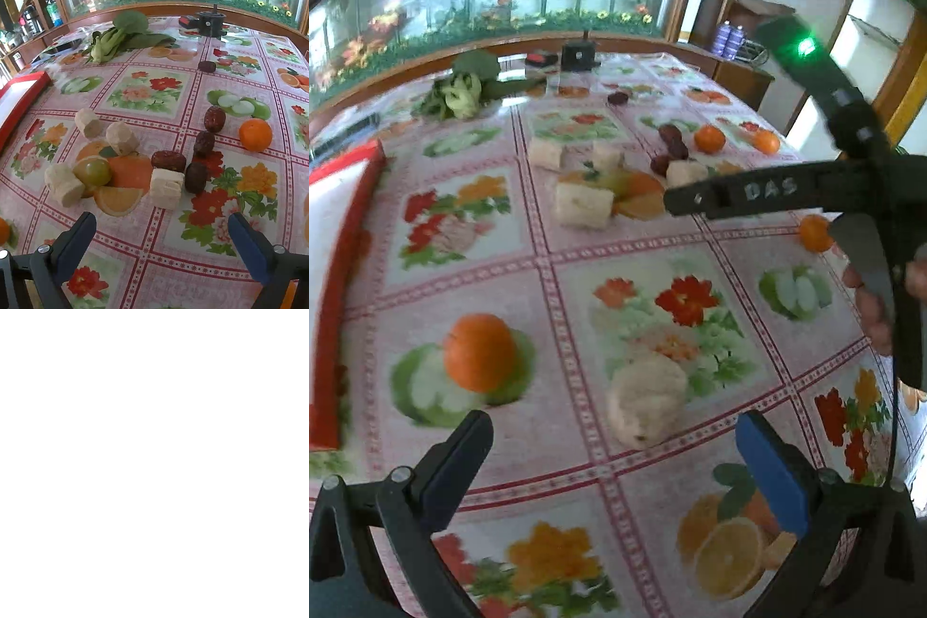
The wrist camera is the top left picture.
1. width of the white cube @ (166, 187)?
Close to 0.022 metres.
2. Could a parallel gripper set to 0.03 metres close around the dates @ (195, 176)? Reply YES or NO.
YES
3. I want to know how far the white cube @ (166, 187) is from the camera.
It's 0.114 metres away.
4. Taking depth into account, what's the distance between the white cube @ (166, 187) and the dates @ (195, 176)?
Roughly 0.031 metres.
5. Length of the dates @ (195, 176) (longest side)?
Looks like 0.026 metres.
